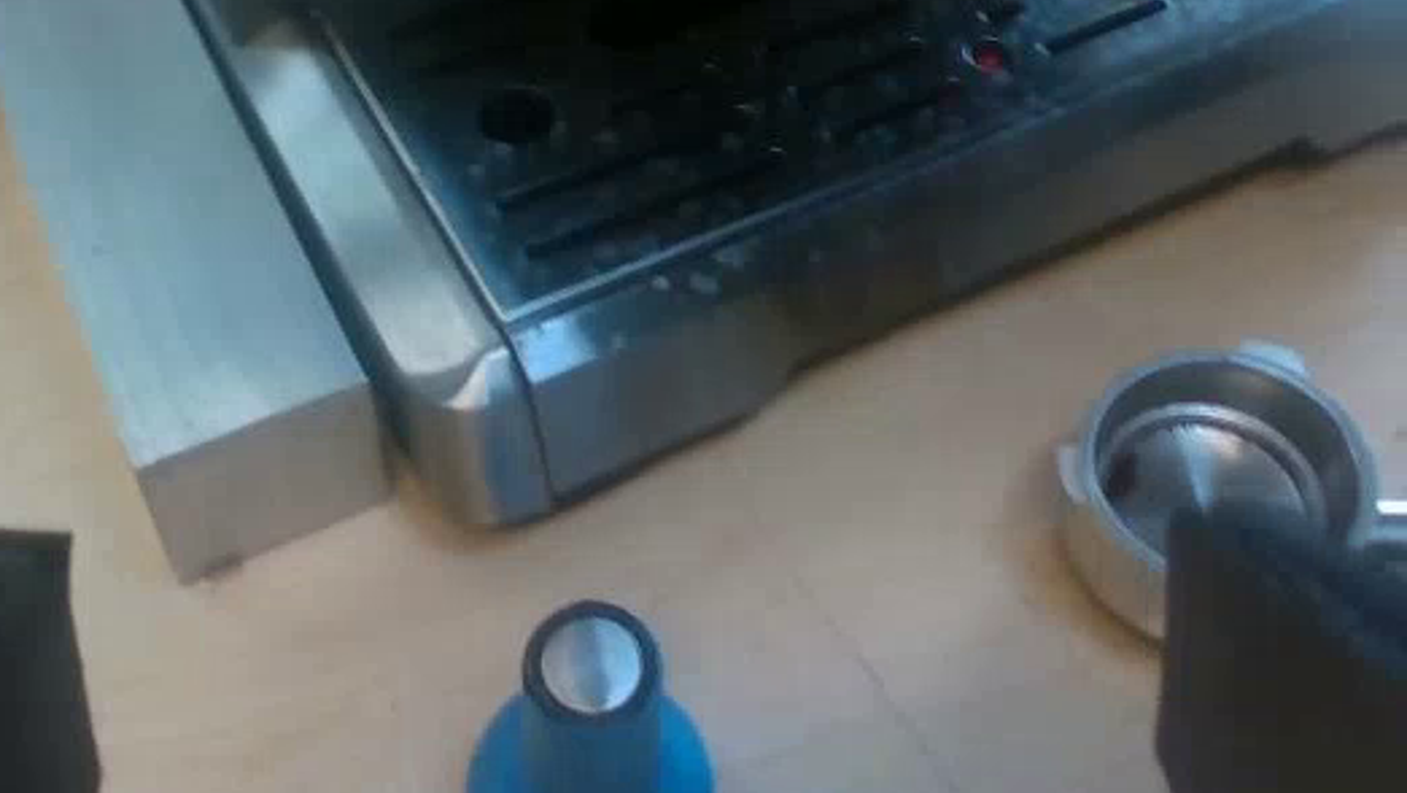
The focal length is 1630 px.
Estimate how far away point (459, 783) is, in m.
0.341
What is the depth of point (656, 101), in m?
0.384
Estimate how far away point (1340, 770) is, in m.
0.095
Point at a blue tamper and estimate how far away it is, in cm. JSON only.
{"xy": [591, 767], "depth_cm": 29.3}
